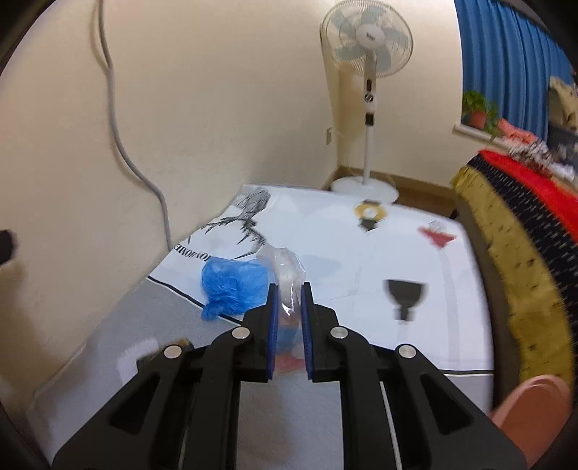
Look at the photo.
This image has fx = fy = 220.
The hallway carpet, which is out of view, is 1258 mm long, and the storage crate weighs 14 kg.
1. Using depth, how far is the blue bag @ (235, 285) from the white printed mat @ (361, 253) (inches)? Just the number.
7.2
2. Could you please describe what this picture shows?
A dark gripper reaches over a pale printed surface with a crumpled blue item on it, in a room with cream walls and some furnishings in the background.
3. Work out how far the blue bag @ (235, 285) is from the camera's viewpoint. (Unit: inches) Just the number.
9.8
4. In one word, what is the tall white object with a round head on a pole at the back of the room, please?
Fan
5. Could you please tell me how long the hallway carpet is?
The hallway carpet is 1258 mm long.
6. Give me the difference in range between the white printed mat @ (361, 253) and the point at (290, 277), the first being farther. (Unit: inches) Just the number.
7.3
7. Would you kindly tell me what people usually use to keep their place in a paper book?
A bookmark
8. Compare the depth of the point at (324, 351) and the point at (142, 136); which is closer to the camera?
point at (324, 351)
